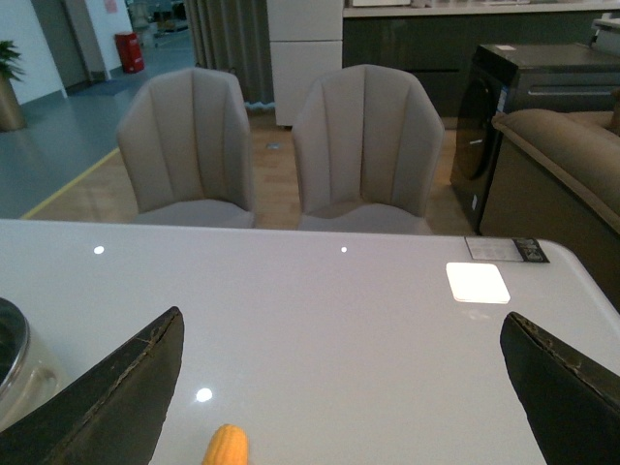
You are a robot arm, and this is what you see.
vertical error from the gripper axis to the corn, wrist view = Down: 29 centimeters.
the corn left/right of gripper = Left.
